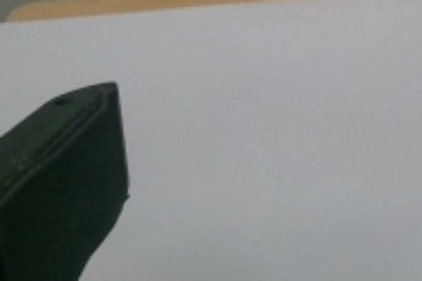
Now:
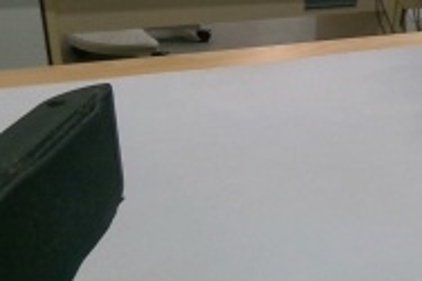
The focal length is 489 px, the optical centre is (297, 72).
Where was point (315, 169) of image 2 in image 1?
[369, 124]
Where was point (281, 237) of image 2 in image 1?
[322, 206]
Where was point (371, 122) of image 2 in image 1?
out of view
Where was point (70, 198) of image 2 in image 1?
on the gripper
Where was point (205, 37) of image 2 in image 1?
out of view
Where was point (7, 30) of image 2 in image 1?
out of view
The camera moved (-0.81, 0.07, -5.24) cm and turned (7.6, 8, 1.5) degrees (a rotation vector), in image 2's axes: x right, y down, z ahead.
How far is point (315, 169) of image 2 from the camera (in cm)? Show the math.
In image 1: (369, 124)
Lens distortion: small
With the camera's turn undone = (369, 124) rotated by (-7.6, -8, -1.5) degrees = (303, 189)
Disparity in y = 189 - 169 = 20 px
Pixels from centre = 189 - 72 = 117 px
Depth = (focal length * move down - pixels from centre * move ahead) / disparity = (489 * 0.07 - 117 * (-5.24)) / 20 = (34.23 - (-613.08)) / 20 = 647.31 / 20 = 32.4 cm
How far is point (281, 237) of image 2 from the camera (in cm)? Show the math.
In image 1: (322, 206)
Lens distortion: small
With the camera's turn undone = (322, 206) rotated by (-7.6, -8, -1.5) degrees = (258, 279)
Disparity in y = 279 - 237 = 42 px
Pixels from centre = 279 - 72 = 207 px
Depth = (focal length * move down - pixels from centre * move ahead) / disparity = (489 * 0.07 - 207 * (-5.24)) / 42 = (34.23 - (-1084.68)) / 42 = 1118.91 / 42 = 26.6 cm
